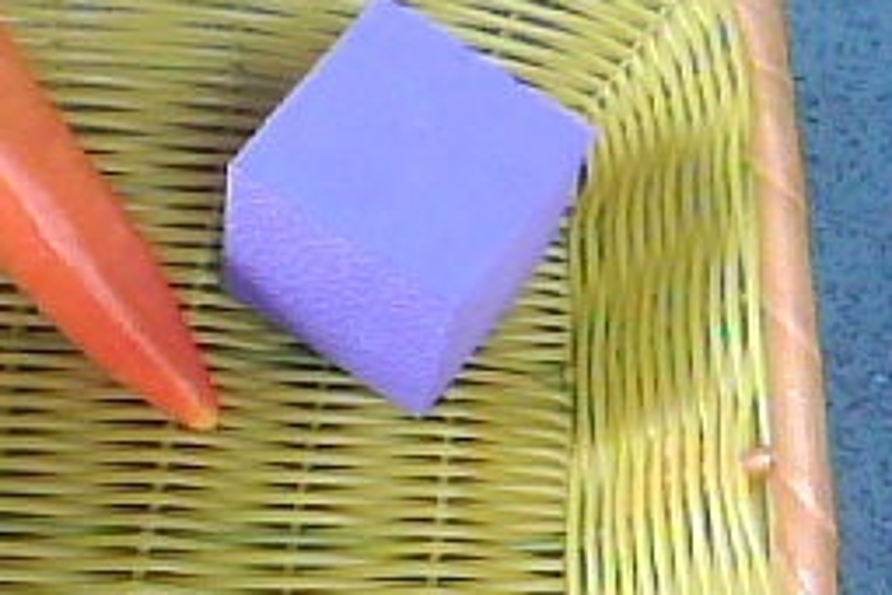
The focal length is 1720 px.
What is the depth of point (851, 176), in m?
0.487
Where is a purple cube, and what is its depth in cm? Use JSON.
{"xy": [400, 197], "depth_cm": 37.2}
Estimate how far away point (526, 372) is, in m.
0.431
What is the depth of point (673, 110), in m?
0.434
